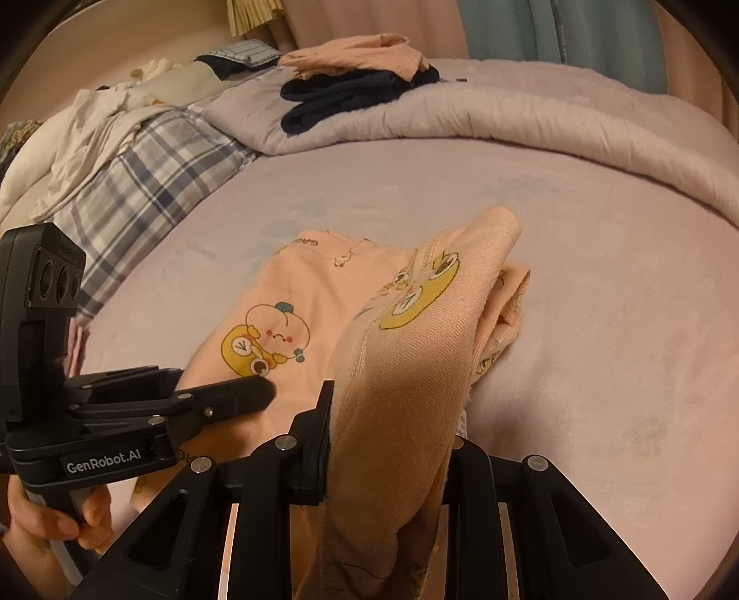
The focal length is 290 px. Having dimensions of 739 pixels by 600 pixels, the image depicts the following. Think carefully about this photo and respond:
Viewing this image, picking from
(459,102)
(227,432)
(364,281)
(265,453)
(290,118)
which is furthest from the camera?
(290,118)

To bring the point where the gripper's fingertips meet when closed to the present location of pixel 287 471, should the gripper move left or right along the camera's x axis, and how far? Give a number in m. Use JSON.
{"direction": "left", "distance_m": 0.023}

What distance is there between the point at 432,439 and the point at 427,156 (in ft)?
1.25

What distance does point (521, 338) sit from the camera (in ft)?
0.47

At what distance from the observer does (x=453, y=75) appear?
473mm

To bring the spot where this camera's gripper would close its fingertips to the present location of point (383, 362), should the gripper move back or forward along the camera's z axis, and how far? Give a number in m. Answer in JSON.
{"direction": "back", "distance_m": 0.060}

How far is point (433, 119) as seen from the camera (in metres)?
0.37

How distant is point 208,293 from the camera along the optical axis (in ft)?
0.91

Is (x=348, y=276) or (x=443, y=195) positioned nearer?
(x=348, y=276)

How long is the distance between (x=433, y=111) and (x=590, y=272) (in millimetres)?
366

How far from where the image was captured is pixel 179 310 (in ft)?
0.90

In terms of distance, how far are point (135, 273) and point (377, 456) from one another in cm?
56.4

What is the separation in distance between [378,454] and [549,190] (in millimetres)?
298

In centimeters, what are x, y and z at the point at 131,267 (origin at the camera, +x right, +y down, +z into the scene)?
(-45.5, -8.7, 40.5)

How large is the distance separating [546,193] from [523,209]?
1.81 inches

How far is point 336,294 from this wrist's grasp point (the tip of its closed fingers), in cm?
6.3

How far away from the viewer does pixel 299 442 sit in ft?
0.25

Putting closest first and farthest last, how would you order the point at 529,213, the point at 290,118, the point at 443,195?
the point at 529,213 → the point at 443,195 → the point at 290,118

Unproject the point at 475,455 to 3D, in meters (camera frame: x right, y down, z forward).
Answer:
(0.031, 0.041, 0.070)

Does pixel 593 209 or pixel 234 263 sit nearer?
pixel 593 209

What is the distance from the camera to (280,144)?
514 mm

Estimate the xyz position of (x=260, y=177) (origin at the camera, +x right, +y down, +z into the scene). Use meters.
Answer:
(-0.201, -0.256, 0.470)

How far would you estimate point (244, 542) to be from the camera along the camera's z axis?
0.04 m

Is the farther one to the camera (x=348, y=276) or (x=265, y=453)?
(x=348, y=276)

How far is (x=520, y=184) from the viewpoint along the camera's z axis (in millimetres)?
249

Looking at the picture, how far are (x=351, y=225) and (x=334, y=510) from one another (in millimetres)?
253

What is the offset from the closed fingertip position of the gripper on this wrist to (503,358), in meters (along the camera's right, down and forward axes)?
(0.073, -0.012, 0.011)
